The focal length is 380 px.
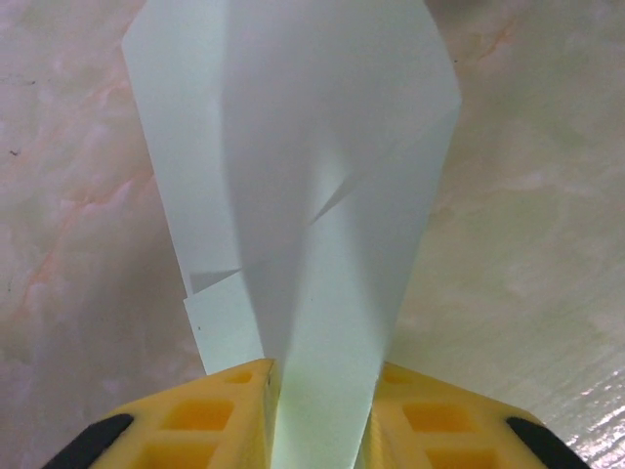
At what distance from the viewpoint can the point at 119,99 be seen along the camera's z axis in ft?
0.47

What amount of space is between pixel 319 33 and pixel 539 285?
9.9 centimetres

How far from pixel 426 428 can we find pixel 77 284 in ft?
0.40

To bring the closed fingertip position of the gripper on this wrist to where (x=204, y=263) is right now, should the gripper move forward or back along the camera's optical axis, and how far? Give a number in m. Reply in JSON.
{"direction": "forward", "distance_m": 0.027}

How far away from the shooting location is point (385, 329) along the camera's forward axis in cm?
10.3

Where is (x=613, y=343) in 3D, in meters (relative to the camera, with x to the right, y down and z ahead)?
(0.073, 0.027, 0.092)

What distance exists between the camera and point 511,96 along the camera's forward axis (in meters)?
0.11

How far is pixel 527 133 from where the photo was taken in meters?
0.10

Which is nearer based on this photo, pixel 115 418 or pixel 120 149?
pixel 115 418

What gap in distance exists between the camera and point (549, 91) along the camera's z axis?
106mm

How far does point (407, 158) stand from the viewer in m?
0.11

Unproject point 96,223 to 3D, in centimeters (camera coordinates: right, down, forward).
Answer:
(-7.7, -0.4, 13.6)

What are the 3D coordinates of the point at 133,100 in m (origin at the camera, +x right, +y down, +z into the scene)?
(-0.066, -0.050, 0.141)

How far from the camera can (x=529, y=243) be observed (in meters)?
0.10

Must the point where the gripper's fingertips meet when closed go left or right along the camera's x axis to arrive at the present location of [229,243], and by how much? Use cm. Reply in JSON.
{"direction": "left", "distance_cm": 2.7}

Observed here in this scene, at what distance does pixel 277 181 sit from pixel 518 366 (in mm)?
83

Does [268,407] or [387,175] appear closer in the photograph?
[268,407]

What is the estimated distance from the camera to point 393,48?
0.12 meters

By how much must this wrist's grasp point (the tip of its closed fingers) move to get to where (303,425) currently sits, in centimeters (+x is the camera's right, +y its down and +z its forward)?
(-0.3, 1.8, -0.1)

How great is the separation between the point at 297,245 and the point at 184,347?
0.05 metres

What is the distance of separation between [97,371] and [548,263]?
0.461 ft

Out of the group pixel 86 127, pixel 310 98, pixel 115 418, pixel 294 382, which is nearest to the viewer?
pixel 115 418

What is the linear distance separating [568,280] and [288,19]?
115mm

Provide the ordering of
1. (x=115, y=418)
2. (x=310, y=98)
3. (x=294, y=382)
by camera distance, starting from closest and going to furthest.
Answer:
(x=115, y=418) < (x=294, y=382) < (x=310, y=98)

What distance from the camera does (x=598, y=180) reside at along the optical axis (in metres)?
0.10

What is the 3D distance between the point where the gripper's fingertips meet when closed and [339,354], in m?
0.006
